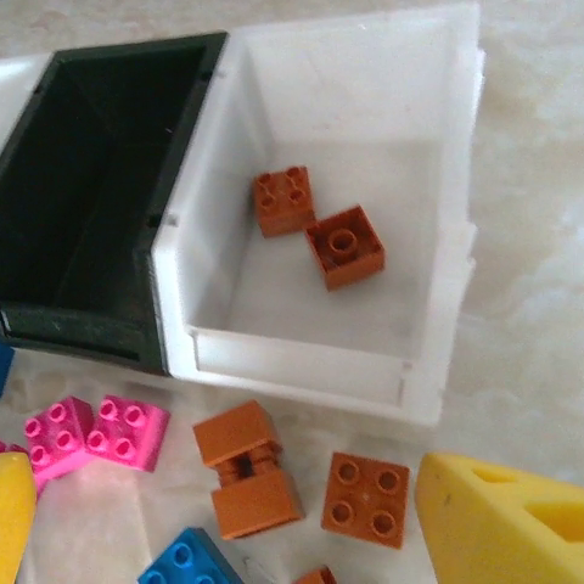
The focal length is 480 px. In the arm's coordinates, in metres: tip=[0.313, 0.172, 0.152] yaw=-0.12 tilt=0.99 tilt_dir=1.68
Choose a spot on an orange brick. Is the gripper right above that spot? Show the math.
Orange brick: pixel (366, 489)
Spot straight below the gripper: (320, 517)
Gap right in the image: about 0.020 m
Gap up in the image: about 0.010 m
Image right, in the arm's axes = (cos(yaw), sin(yaw)) = (cos(-0.12), sin(-0.12)) = (0.993, -0.120)
Image up, in the arm's axes = (-sin(yaw), cos(yaw)) = (0.120, 0.993)
Move = gap right * image right + gap up * image up = 0.020 * (0.993, -0.120) + 0.010 * (0.120, 0.993) = (0.021, 0.008) m
New position = tip + move = (0.313, 0.172) + (0.021, 0.008) = (0.334, 0.180) m
Distance to move = sqrt(0.021^2 + 0.008^2) = 0.022 m
Lined up (within 0.02 m)? 0.022 >= 0.02, so no
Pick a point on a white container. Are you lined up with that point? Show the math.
White container: pixel (366, 100)
Spot straight below the gripper: (320, 517)
Gap right in the image: about 0.050 m
Gap up in the image: about 0.207 m
Image right, in the arm's axes = (cos(yaw), sin(yaw)) = (cos(-0.12), sin(-0.12)) = (0.993, -0.120)
Image up, in the arm's axes = (-sin(yaw), cos(yaw)) = (0.120, 0.993)
Move = gap right * image right + gap up * image up = 0.050 * (0.993, -0.120) + 0.207 * (0.120, 0.993) = (0.074, 0.200) m
New position = tip + move = (0.313, 0.172) + (0.074, 0.200) = (0.387, 0.372) m
Distance to move = sqrt(0.074^2 + 0.200^2) = 0.213 m
Lined up (within 0.02 m)? 0.213 >= 0.02, so no
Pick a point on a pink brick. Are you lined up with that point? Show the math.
Pink brick: pixel (127, 437)
Spot straight below the gripper: (320, 517)
Gap right in the image: about -0.091 m
Gap up in the image: about 0.039 m
Image right, in the arm's axes = (cos(yaw), sin(yaw)) = (cos(-0.12), sin(-0.12)) = (0.993, -0.120)
Image up, in the arm's axes = (-sin(yaw), cos(yaw)) = (0.120, 0.993)
Move = gap right * image right + gap up * image up = -0.091 * (0.993, -0.120) + 0.039 * (0.120, 0.993) = (-0.086, 0.050) m
New position = tip + move = (0.313, 0.172) + (-0.086, 0.050) = (0.227, 0.222) m
Distance to move = sqrt((-0.086)^2 + 0.050^2) = 0.099 m
Lined up (within 0.02 m)? 0.099 >= 0.02, so no
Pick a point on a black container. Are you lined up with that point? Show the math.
Black container: pixel (56, 236)
Spot straight below the gripper: (320, 517)
Gap right in the image: about -0.149 m
Gap up in the image: about 0.168 m
Image right, in the arm's axes = (cos(yaw), sin(yaw)) = (cos(-0.12), sin(-0.12)) = (0.993, -0.120)
Image up, in the arm's axes = (-sin(yaw), cos(yaw)) = (0.120, 0.993)
Move = gap right * image right + gap up * image up = -0.149 * (0.993, -0.120) + 0.168 * (0.120, 0.993) = (-0.128, 0.185) m
New position = tip + move = (0.313, 0.172) + (-0.128, 0.185) = (0.185, 0.357) m
Distance to move = sqrt((-0.128)^2 + 0.185^2) = 0.225 m
Lined up (within 0.02 m)? 0.225 >= 0.02, so no
